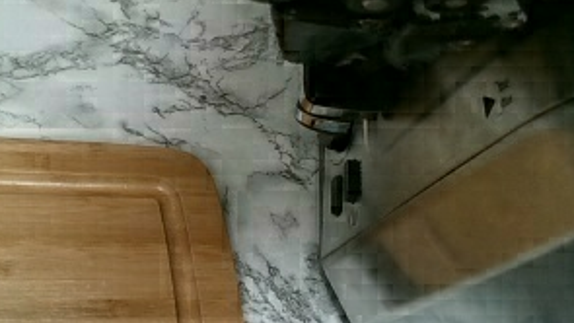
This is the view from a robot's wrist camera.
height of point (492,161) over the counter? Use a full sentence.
Relative to the counter, the height of point (492,161) is 0.139 m.
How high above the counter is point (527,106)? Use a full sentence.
Point (527,106) is 0.154 m above the counter.
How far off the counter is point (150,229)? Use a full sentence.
Point (150,229) is 0.018 m above the counter.
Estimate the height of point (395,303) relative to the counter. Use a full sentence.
Relative to the counter, the height of point (395,303) is 0.066 m.
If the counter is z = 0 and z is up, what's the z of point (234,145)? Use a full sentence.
Measured up from the counter, point (234,145) is at 0.000 m.
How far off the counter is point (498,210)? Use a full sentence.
Measured up from the counter, point (498,210) is at 0.133 m.
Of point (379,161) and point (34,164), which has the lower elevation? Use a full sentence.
The one that's lower is point (34,164).
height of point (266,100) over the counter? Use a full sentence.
Point (266,100) is 0.000 m above the counter.
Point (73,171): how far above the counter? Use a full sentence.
Measured up from the counter, point (73,171) is at 0.019 m.
